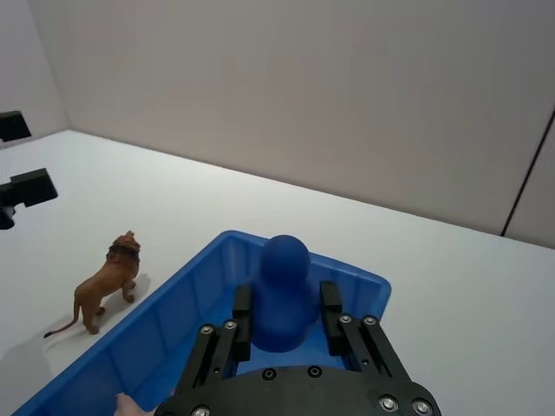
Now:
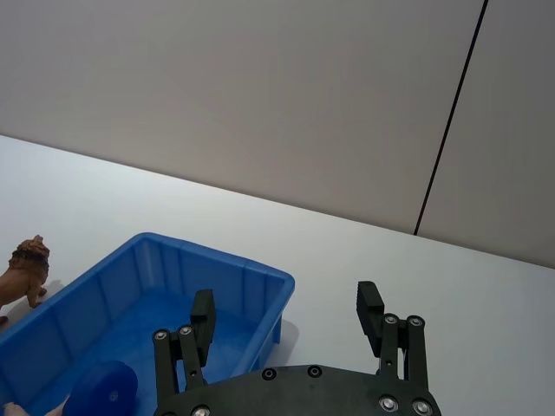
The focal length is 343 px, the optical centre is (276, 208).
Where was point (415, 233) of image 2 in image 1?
[503, 234]
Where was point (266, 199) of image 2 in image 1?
[338, 196]
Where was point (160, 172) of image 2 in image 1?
[230, 167]
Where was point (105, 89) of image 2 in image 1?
[179, 87]
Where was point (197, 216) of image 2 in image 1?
[270, 212]
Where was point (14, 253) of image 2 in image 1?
[111, 248]
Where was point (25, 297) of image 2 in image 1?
[120, 290]
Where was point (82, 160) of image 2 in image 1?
[156, 157]
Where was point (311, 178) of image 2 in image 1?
[389, 174]
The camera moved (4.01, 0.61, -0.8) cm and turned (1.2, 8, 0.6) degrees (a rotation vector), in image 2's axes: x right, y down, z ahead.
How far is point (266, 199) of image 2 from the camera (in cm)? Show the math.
In image 1: (338, 196)
Lens distortion: small
Corrected for the turn = (338, 196) rotated by (-1.2, -8, -0.6) degrees = (289, 203)
Parallax in x = 289 − 266 = 23 px
Pixels from centre = 289 − 276 = 13 px
Depth = (focal length × move right − pixels from centre × move ahead) / parallax = (343 × 4.01 − 13 × (-0.8)) / 23 = (1375.43 − (-10.4)) / 23 = 1385.83 / 23 = 60.3 cm
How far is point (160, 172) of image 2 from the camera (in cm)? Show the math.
In image 1: (230, 167)
Lens distortion: small
Corrected for the turn = (230, 167) rotated by (-1.2, -8, -0.6) degrees = (180, 174)
Parallax in x = 180 − 160 = 20 px
Pixels from centre = 180 − 276 = -96 px
Depth = (focal length × move right − pixels from centre × move ahead) / parallax = (343 × 4.01 − (-96) × (-0.8)) / 20 = (1375.43 − 76.8) / 20 = 1298.63 / 20 = 64.9 cm
